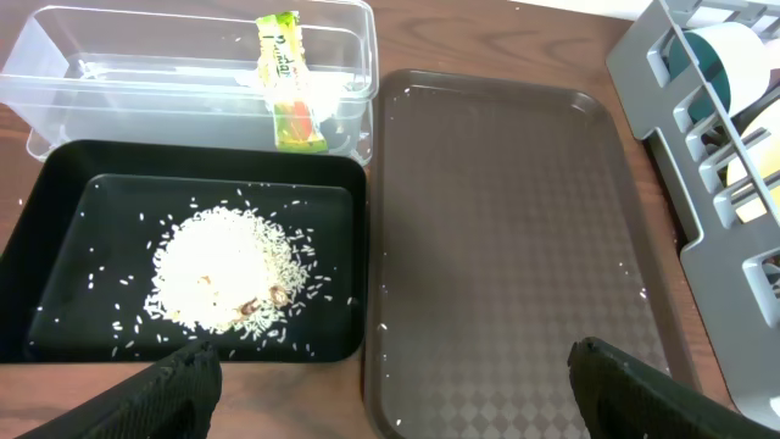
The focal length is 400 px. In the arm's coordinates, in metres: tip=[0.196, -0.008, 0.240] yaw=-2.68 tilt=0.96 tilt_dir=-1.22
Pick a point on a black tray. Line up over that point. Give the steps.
Black tray: at (73, 232)
Spot straight below the gripper: (340, 411)
Error right in the picture ≈ -0.243 m
Error up in the picture ≈ 0.138 m
Picture right, in the arm's axes = (cos(yaw), sin(yaw)) = (cos(-2.68), sin(-2.68)) = (-0.895, -0.445)
Picture up, in the arm's axes = (-sin(yaw), cos(yaw)) = (0.445, -0.895)
Move = error right × picture right + error up × picture up = -0.243 × (-0.895, -0.445) + 0.138 × (0.445, -0.895) = (0.279, -0.015) m
Target = tip + move = (0.196, -0.008) + (0.279, -0.015) = (0.475, -0.023) m
Distance to move = √(0.279² + (-0.015)²) = 0.279 m
Already lined up (within 0.02 m)? 0.279 ≥ 0.02, so no
